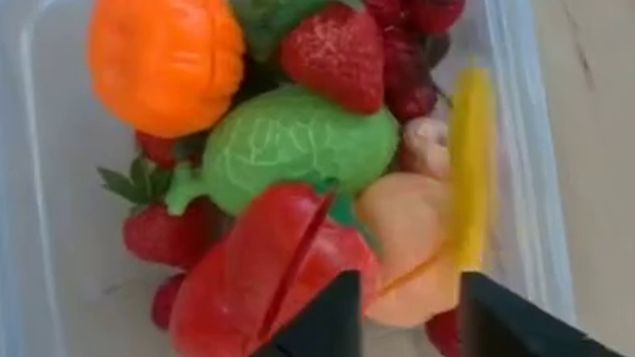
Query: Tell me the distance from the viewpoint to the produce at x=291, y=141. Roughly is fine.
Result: About 17 cm.
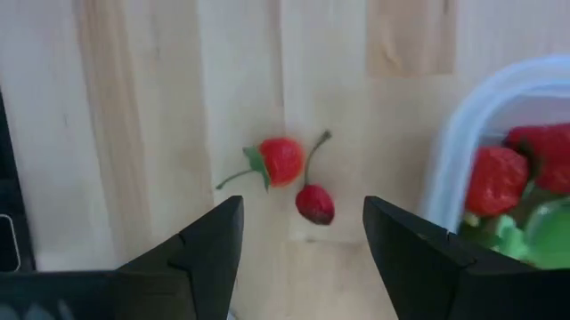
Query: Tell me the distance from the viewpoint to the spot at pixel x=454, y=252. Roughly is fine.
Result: About 7 cm.
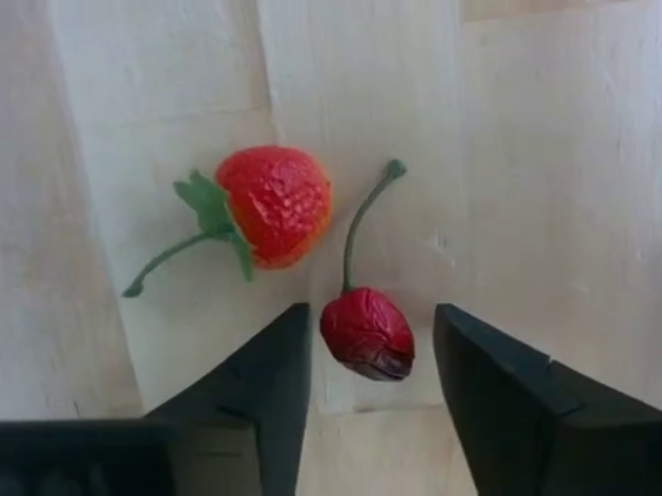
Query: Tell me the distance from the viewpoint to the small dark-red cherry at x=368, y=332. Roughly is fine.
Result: About 10 cm.
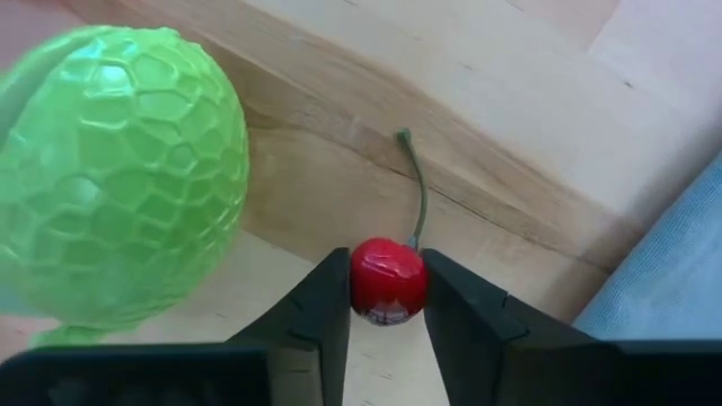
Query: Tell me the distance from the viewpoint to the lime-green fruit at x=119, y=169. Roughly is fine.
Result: About 6 cm.
